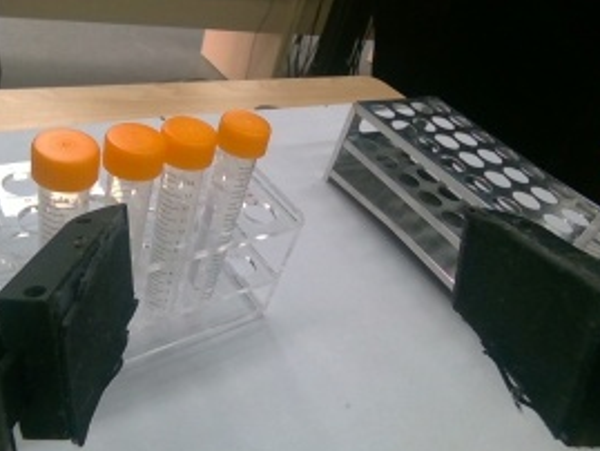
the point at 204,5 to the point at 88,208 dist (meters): 1.6
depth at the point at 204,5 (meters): 1.6
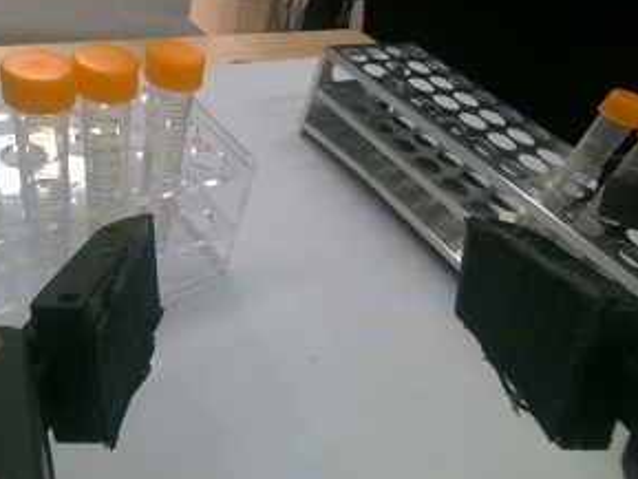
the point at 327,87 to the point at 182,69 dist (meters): 0.2
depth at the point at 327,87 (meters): 0.4
